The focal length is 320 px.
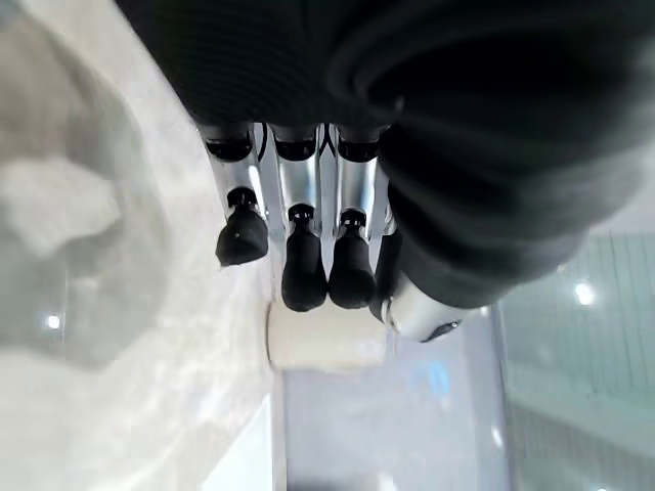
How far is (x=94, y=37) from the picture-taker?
0.344 feet

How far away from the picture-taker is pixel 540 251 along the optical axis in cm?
6.4

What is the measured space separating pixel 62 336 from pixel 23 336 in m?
0.013

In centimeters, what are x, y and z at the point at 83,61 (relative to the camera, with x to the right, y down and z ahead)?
(-7.8, -6.3, 9.9)

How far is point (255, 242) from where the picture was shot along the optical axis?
0.120 m

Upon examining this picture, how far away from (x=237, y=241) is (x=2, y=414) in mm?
73

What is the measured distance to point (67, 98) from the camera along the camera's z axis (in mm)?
93

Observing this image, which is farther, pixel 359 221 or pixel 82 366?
pixel 359 221

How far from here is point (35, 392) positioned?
7.7cm

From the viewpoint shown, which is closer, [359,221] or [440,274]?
[440,274]

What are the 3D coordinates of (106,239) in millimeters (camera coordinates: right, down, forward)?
(-75, -8, 107)

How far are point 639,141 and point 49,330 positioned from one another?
12.9 cm

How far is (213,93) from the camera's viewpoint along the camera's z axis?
69 millimetres

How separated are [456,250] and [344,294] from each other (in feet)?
0.186

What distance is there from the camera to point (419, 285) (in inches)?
3.64

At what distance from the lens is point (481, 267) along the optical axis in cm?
7.2

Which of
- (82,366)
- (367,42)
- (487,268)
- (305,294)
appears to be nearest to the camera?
(367,42)
